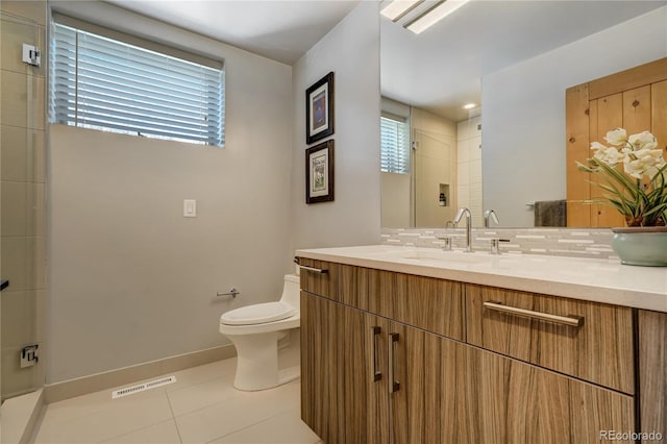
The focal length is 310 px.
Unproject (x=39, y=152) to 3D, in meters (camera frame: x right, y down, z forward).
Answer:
(-1.60, -0.38, 1.66)

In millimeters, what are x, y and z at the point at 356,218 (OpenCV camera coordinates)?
(150, -23, 1958)

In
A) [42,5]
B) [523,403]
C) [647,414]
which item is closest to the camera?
[647,414]

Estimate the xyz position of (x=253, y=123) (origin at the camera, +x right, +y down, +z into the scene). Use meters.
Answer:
(-0.63, -0.78, 2.41)

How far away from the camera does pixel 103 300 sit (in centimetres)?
185

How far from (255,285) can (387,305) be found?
1.63 metres

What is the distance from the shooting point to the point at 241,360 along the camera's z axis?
6.04 feet

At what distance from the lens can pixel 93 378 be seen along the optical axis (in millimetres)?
1802

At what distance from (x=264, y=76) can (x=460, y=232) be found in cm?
197

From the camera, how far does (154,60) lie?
2.07 m

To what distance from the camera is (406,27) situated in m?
1.66

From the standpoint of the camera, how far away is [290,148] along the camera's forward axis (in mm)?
2594

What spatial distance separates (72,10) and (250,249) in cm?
179

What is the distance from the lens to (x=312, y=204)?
2.34 meters

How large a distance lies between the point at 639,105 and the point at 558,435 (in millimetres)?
1013

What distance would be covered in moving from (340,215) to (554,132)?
1261 mm

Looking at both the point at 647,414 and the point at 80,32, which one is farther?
the point at 80,32

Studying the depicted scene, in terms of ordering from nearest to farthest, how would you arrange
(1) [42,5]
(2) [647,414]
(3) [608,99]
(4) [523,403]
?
(2) [647,414]
(4) [523,403]
(3) [608,99]
(1) [42,5]

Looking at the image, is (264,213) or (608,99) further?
(264,213)

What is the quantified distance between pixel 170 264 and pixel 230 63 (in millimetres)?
1542

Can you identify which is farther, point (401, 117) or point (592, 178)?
point (401, 117)

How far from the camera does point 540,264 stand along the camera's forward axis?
3.01ft

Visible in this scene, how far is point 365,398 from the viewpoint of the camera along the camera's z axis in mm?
1059
